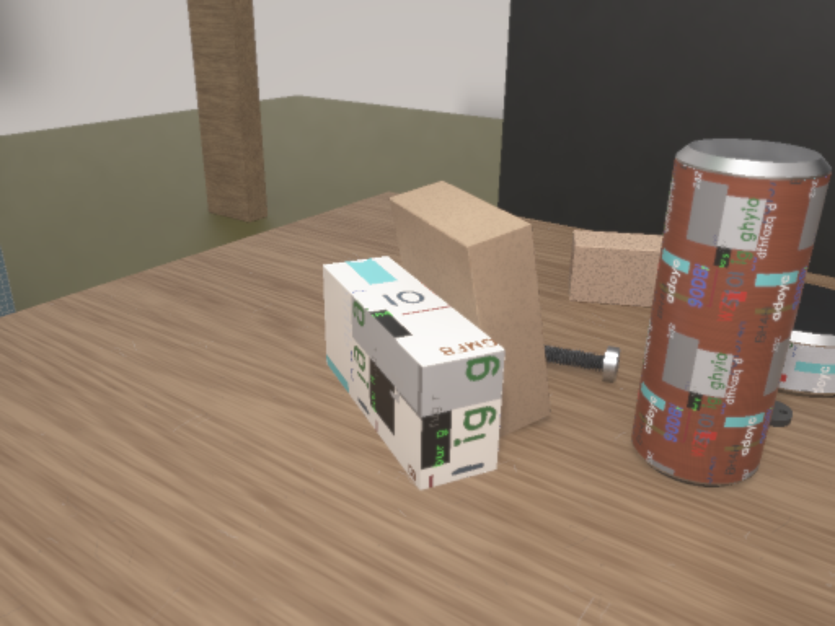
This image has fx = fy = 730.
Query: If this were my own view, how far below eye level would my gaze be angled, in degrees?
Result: Roughly 24 degrees.
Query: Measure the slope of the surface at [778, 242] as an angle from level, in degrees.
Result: Roughly 90 degrees.
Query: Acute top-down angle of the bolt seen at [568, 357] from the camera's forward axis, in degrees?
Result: Roughly 70 degrees.
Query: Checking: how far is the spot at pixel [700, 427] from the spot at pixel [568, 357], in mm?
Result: Roughly 104mm.
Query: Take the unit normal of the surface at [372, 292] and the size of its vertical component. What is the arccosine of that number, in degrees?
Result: Roughly 0 degrees.
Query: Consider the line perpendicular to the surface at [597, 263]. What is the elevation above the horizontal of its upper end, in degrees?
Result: Roughly 0 degrees.
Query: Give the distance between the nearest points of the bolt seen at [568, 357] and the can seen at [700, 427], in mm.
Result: Roughly 35mm.
